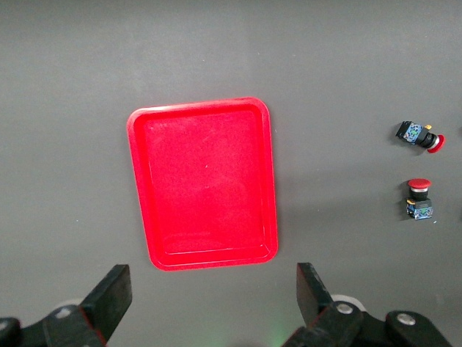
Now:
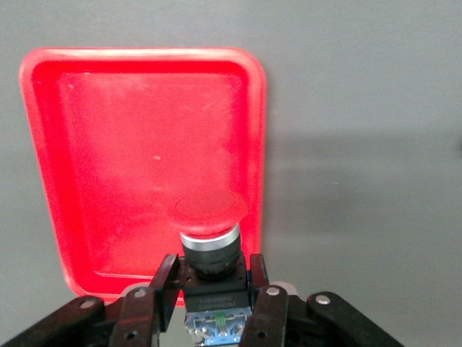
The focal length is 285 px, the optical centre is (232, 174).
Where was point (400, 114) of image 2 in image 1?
[349, 122]
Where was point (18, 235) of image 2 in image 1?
[114, 232]
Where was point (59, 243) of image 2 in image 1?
[147, 230]
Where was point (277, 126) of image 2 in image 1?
[278, 138]
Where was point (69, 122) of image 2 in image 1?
[150, 151]
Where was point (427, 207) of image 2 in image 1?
[377, 177]
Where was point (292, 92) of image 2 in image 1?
[284, 117]
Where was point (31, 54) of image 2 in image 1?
[134, 113]
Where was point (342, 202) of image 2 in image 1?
[325, 181]
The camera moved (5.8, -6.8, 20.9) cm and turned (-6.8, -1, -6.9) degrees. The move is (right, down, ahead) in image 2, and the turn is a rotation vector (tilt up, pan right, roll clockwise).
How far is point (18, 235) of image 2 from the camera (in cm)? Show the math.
Match in image 1: (114, 232)
Lens distortion: small
With the camera's turn undone = (114, 232) rotated by (6.8, 1, 6.9) degrees = (117, 183)
Parallax in x = 117 - 18 = 99 px
Pixels from centre = 117 - 232 = -115 px
Depth = (focal length * move right - pixels from centre * move ahead) / parallax = (285 * 5.8 - (-115) * 20.9) / 99 = (1653 - (-2403.5)) / 99 = 4056.5 / 99 = 41.0 cm
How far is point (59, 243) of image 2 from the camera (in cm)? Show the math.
Match in image 1: (147, 230)
Lens distortion: small
With the camera's turn undone = (147, 230) rotated by (6.8, 1, 6.9) degrees = (150, 185)
Parallax in x = 150 - 59 = 91 px
Pixels from centre = 150 - 232 = -82 px
Depth = (focal length * move right - pixels from centre * move ahead) / parallax = (285 * 5.8 - (-82) * 20.9) / 91 = (1653 - (-1713.8)) / 91 = 3366.8 / 91 = 37.0 cm
